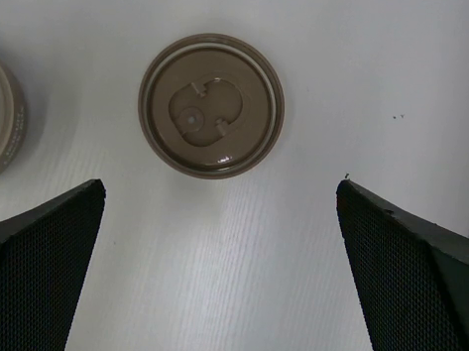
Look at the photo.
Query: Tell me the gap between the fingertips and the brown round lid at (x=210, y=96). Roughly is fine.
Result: approx. 180 millimeters
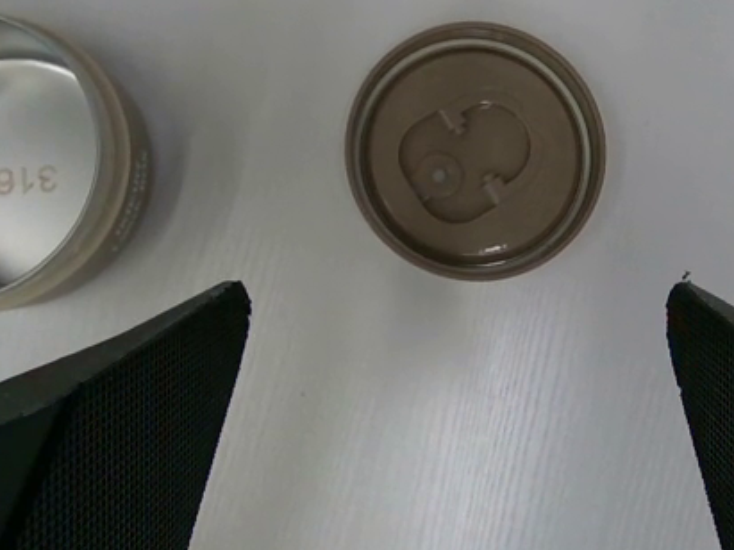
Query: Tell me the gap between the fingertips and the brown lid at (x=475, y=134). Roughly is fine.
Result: approx. 177 millimeters
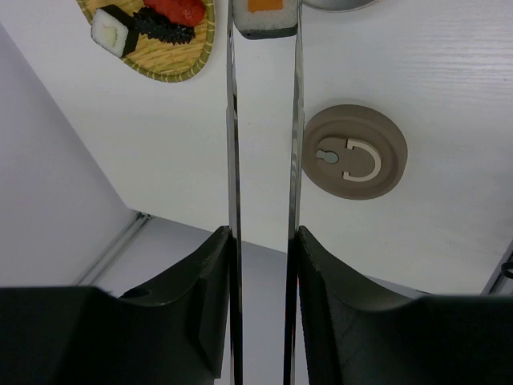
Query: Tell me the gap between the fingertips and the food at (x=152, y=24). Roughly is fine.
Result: approx. 271 millimeters
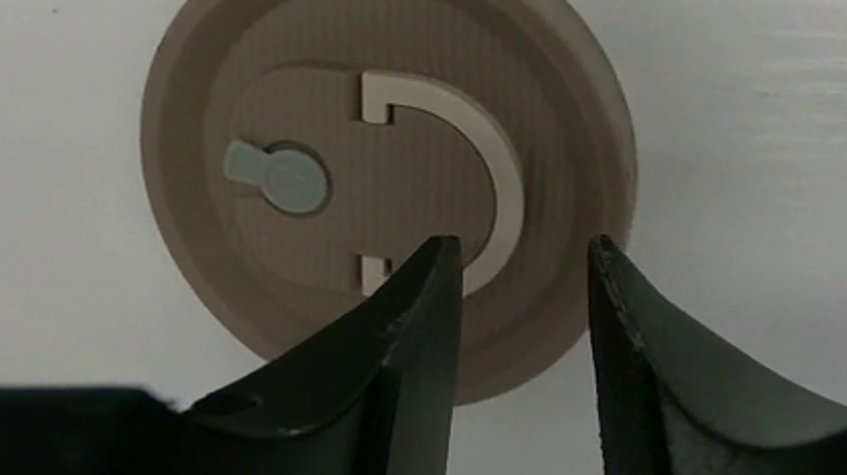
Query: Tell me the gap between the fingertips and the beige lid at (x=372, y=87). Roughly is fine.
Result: approx. 50 millimeters
